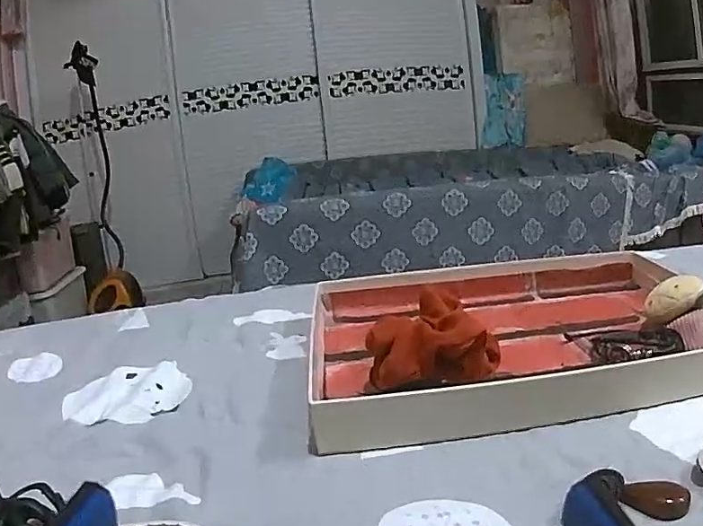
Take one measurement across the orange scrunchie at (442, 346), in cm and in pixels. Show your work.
Actual size ≈ 7.7 cm
Edge pixels: (366, 343), (488, 330)
Size in pixels = sqrt((488 - 366)^2 + (343 - 330)^2) = 123 px
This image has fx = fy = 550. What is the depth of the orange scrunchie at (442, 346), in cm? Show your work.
Depth = focal length * actual size / size in pixels = 550 * 7.7 / 123 = 34.4 cm
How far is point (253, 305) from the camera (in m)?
0.595
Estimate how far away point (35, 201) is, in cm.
222.4
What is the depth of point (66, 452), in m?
0.333
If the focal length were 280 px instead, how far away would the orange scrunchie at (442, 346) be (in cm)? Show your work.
Depth = focal length * actual size / size in pixels = 280 * 7.7 / 123 = 17.5 cm
